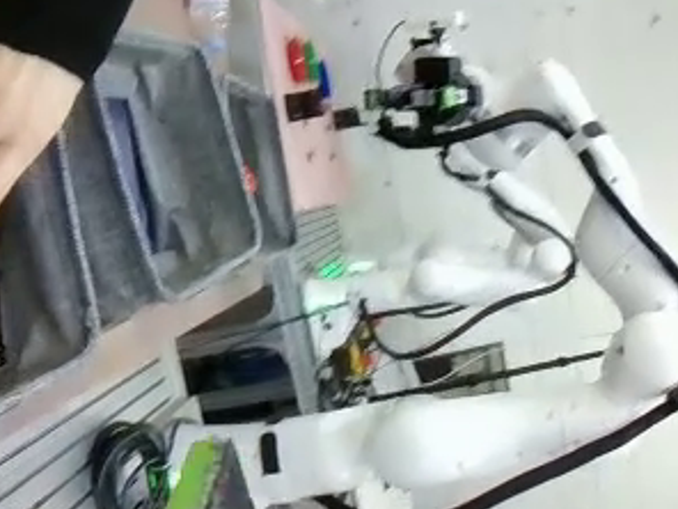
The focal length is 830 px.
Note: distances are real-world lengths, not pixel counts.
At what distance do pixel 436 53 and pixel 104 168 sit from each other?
0.612 metres

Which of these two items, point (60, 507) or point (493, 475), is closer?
point (60, 507)

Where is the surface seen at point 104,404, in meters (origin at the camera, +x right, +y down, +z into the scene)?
(-0.289, 0.183, 0.981)

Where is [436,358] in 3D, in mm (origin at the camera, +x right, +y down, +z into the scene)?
(337, 367, 2884)

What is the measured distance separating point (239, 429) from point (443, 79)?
0.541 m

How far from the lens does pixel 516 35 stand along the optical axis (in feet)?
11.208

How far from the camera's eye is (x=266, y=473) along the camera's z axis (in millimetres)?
1056

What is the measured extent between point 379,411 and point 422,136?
0.368 meters

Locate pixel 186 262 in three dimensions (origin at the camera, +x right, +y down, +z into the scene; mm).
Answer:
(-157, 9, 847)

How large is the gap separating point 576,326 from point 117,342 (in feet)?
10.037

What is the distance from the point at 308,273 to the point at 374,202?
56.37 inches

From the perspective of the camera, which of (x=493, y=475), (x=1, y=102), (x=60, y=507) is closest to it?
(x=1, y=102)

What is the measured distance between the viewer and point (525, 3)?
133.30 inches

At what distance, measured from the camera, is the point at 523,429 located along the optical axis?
0.971 meters

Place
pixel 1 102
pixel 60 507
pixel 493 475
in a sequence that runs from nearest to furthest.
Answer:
pixel 1 102
pixel 60 507
pixel 493 475

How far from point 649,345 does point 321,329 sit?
1.290m

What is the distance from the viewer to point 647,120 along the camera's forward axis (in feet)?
11.049

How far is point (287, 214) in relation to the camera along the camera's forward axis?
118.6cm

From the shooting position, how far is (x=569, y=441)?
3.164ft

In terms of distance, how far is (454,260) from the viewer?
7.305 ft

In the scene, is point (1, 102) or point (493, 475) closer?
point (1, 102)

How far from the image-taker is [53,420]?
2.812 feet
